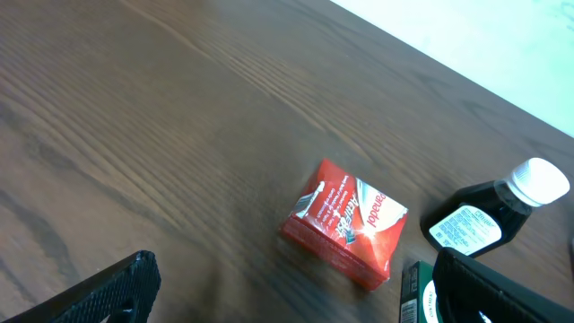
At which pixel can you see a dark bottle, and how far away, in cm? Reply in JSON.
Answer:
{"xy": [489, 211], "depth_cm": 22.0}

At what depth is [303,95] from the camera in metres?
0.355

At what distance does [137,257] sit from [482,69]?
0.613 meters

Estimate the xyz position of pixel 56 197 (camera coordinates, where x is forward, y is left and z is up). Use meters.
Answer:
(0.202, 0.163, -0.025)

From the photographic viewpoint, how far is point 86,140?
0.236 m

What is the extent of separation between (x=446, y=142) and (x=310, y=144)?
20.0 cm

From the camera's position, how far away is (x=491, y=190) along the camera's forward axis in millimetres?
220

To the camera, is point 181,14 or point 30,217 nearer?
point 30,217

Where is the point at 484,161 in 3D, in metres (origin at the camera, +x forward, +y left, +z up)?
(0.382, -0.260, 0.001)

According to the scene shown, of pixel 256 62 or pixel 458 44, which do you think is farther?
pixel 458 44

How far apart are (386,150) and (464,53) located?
32.4 centimetres

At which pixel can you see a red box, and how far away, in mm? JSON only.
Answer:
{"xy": [345, 223], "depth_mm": 218}

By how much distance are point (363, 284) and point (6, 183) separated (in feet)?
0.872

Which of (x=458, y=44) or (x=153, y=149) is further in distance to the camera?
(x=458, y=44)

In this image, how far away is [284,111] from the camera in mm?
327

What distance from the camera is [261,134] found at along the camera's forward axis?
0.296 m

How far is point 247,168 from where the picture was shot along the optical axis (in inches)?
10.44

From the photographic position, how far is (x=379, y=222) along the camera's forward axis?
8.95 inches

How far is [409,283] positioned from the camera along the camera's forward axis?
226mm
